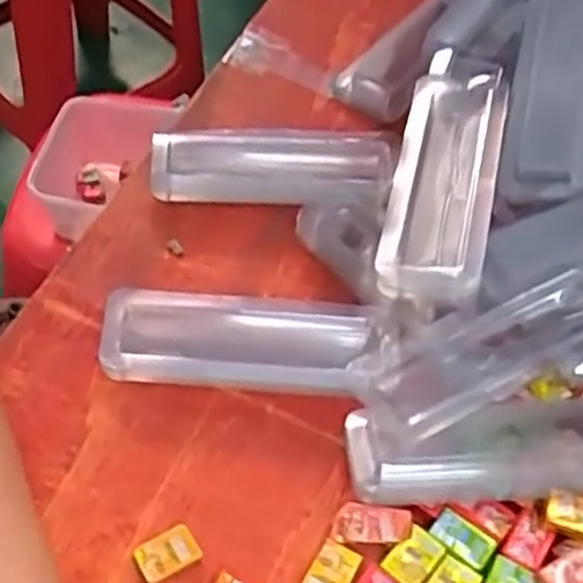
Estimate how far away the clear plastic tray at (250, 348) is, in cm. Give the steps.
Opposite edges: (100, 333), (364, 352)
Real size ~ 12.6 cm
Size in pixels = sqrt((364 - 100)**2 + (352 - 333)**2) = 265 px
Focal length ~ 810 px
Depth = focal length * real size / size in pixels = 810 * 12.6 / 265 = 38.5 cm
